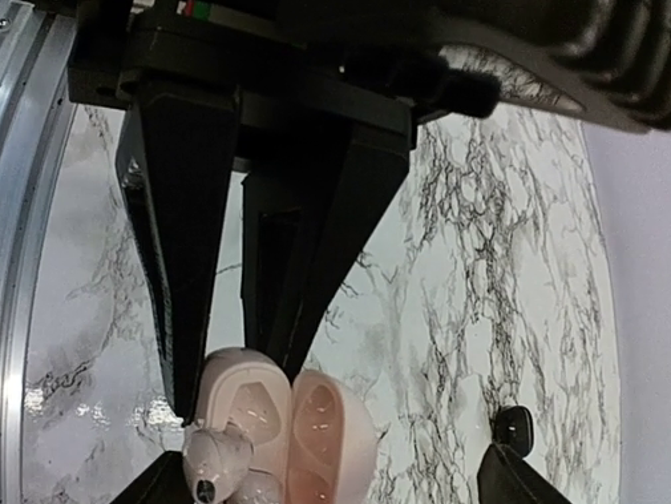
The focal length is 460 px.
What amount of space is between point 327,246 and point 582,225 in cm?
60.7

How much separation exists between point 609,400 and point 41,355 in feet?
2.145

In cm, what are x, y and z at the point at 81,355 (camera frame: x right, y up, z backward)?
(-14.4, -5.9, -22.9)

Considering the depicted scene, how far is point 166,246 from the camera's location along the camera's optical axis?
0.298 ft

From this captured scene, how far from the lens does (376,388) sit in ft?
1.097

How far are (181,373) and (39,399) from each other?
175 millimetres

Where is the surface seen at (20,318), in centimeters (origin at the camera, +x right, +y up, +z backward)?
(-17.7, -3.8, -21.4)

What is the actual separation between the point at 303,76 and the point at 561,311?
51.1 centimetres

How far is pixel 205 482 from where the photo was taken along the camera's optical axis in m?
0.087

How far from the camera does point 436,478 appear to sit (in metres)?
0.345

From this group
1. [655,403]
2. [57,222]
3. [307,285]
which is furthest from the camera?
[655,403]

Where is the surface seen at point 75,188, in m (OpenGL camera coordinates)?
(-0.159, 0.038, -0.248)

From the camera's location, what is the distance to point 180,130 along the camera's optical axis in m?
0.083

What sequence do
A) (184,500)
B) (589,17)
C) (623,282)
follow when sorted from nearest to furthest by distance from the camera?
(589,17) < (184,500) < (623,282)

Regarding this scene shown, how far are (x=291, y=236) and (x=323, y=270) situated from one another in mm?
24

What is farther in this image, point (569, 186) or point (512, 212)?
point (569, 186)

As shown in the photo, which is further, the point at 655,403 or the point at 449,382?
the point at 655,403

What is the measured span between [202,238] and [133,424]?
0.645 ft

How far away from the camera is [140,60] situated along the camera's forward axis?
7.7cm

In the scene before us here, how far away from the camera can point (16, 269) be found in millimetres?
218

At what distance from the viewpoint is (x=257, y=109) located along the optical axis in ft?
0.321

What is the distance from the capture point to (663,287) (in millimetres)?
566

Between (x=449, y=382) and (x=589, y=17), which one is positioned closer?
(x=589, y=17)
